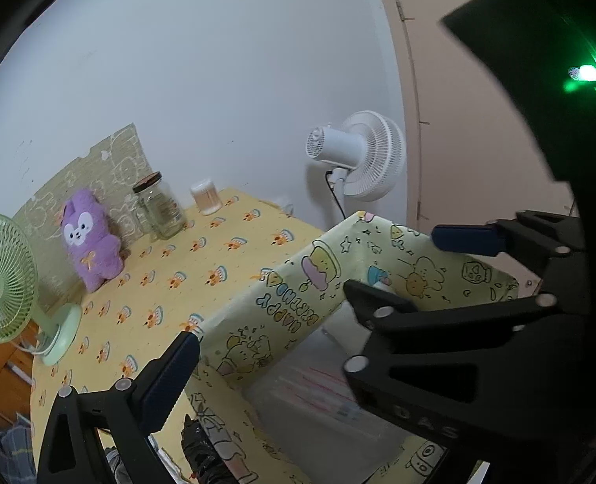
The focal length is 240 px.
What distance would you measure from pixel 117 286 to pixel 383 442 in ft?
1.668

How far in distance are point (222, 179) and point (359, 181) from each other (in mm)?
383

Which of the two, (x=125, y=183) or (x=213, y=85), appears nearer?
(x=125, y=183)

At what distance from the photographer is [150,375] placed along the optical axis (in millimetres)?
66

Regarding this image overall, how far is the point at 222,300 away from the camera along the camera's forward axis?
0.977ft

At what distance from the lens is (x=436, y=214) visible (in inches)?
43.16

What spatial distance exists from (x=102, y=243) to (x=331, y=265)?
0.486 m

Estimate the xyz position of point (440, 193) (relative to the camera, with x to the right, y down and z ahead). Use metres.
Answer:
(0.686, -0.249, 1.011)

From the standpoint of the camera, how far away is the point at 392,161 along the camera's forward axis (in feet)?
1.898

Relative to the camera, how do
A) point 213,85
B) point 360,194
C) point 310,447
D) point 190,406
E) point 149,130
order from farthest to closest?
point 360,194
point 213,85
point 149,130
point 190,406
point 310,447

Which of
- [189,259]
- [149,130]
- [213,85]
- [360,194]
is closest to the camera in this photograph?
[189,259]

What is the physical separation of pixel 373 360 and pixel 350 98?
0.940m

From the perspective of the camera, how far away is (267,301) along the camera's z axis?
0.167 metres

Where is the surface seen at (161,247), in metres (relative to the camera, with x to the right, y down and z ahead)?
(-0.290, 0.007, 0.458)

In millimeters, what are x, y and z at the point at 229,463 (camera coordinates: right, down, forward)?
(-32, 99, 71)

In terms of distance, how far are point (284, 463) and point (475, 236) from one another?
0.607ft

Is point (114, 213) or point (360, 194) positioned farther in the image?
point (360, 194)

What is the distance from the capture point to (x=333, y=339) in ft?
0.656

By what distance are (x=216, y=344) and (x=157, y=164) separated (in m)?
0.532

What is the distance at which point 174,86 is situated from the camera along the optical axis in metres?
0.450

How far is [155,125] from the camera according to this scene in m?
0.464

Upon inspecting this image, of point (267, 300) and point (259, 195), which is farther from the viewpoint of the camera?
point (259, 195)

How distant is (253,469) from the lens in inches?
2.89
